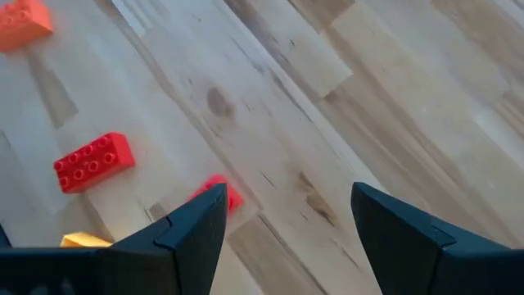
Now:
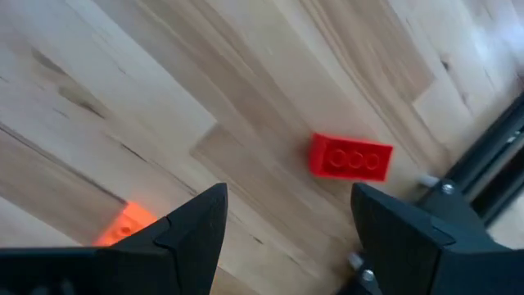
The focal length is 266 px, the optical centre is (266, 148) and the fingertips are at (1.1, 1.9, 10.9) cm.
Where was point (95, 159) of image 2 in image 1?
[319, 259]
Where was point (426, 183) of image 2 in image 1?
out of view
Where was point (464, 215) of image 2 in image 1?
out of view
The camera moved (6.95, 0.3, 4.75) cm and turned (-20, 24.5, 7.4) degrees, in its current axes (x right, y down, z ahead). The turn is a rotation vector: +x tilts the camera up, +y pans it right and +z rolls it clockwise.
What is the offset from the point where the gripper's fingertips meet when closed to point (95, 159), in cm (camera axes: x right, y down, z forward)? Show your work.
Same point in image 1: (319, 259)
Lens distortion: small
Without the rotation = (319, 259) rotated by (20, -24.5, -7.4) degrees = (210, 159)
Disparity in x = 210 - 95 = 115 px
Pixels from centre = 210 - 266 = -56 px
Depth = (focal length × move right - pixels from centre × move ahead) / disparity = (266 × 6.95 - (-56) × 4.75) / 115 = (1848.7 - (-266)) / 115 = 2114.7 / 115 = 18.4 cm
Right of the camera ≈ -12.0 cm
Down from the camera ≈ 0.8 cm
From the fingertips = (right, down, depth) - fingertips = (-12.0, 0.8, 18.4) - (1.1, 1.9, 10.9) = (-13.1, -1.1, 7.5) cm
Is that point where the fingertips would close? no
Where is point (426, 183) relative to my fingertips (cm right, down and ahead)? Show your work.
Same point in image 1: out of view, so can't triangulate
Depth ≈ 26.1 cm
Right of the camera = (x - centre x) × depth / focal length = (426 - 266) × 26.1 / 266 = 15.7 cm
Down from the camera = (y - centre y) × depth / focal length = (183 - 148) × 26.1 / 266 = 3.4 cm
From the fingertips = (right, down, depth) - fingertips = (15.7, 3.4, 26.1) - (1.1, 1.9, 10.9) = (14.6, 1.5, 15.2) cm
Is that point where the fingertips would close? no
